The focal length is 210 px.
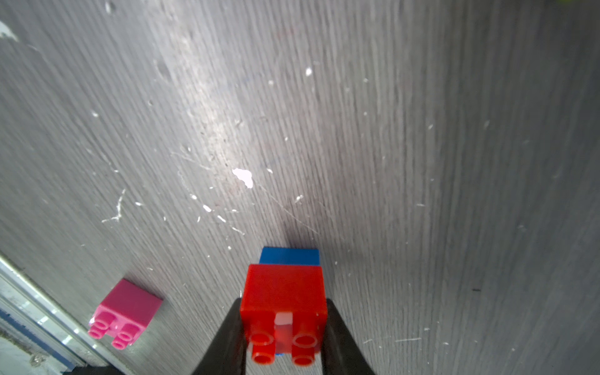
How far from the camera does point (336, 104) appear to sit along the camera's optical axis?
80 millimetres

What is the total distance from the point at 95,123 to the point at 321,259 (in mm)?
125

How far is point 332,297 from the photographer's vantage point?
0.430ft

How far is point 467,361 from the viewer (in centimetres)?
14.7

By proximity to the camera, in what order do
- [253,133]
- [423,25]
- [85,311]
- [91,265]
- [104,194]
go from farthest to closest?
[85,311] > [91,265] > [104,194] > [253,133] > [423,25]

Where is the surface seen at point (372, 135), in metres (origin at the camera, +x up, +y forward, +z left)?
(0.020, 0.083, -0.032)

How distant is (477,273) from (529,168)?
5.6cm

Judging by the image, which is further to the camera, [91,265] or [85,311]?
[85,311]

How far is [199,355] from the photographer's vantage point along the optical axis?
7.29 inches

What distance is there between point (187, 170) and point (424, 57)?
10.4 cm

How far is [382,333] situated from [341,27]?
165 millimetres

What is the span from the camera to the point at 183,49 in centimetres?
7.6

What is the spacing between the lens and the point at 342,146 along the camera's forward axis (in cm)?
8.6

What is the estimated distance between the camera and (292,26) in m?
0.070

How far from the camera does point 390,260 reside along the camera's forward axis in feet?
0.368

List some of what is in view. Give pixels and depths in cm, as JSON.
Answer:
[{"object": "red brick", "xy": [284, 288], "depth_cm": 8.6}]

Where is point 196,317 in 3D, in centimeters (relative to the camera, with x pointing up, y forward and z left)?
(-9.1, 15.8, 7.2)

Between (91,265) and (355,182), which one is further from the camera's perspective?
(91,265)
